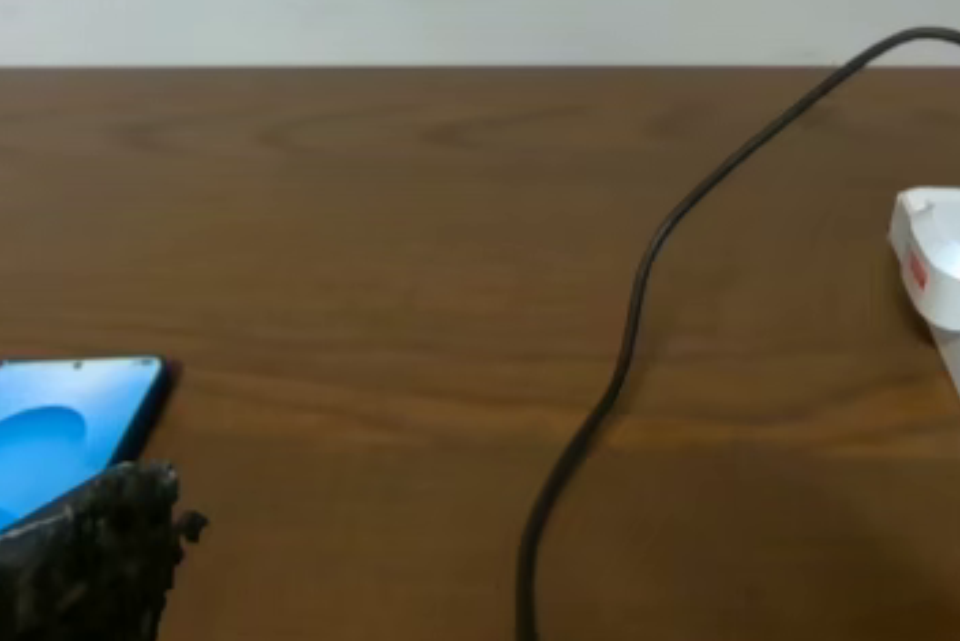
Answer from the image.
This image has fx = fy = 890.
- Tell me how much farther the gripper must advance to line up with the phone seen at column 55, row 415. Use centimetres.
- Around 19.3 centimetres forward.
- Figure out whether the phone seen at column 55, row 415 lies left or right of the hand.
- Should be left.
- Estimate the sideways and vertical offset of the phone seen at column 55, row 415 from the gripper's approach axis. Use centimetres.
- Move 19.7 centimetres left and 13.8 centimetres down.
